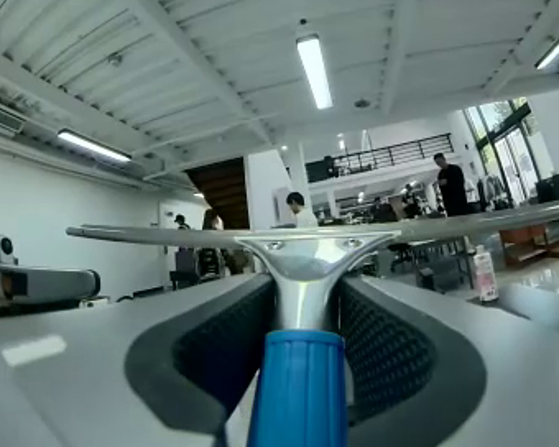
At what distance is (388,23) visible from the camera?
1682mm

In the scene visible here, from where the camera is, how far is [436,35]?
1.810 m

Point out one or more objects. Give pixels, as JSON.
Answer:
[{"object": "blue handle", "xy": [286, 434]}, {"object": "metal blade", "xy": [328, 230]}]

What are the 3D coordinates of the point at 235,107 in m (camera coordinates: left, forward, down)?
(0.564, 2.804, -1.387)

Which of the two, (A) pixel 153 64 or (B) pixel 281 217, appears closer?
(A) pixel 153 64

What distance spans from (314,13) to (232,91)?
4.463 feet

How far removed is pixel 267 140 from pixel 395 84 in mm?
2165

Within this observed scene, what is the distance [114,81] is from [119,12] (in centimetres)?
99.4

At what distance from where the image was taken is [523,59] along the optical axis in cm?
187.0

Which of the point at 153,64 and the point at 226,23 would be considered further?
the point at 153,64

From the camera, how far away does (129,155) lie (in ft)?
11.741

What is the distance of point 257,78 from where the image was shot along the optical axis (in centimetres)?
247.3

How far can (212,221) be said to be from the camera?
11.529 ft

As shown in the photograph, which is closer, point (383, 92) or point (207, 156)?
point (383, 92)

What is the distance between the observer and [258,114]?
10.907ft

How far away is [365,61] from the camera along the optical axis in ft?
7.494

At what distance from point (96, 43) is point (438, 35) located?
3.429 meters

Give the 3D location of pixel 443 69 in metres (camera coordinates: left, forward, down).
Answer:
(-2.185, 2.439, -1.960)
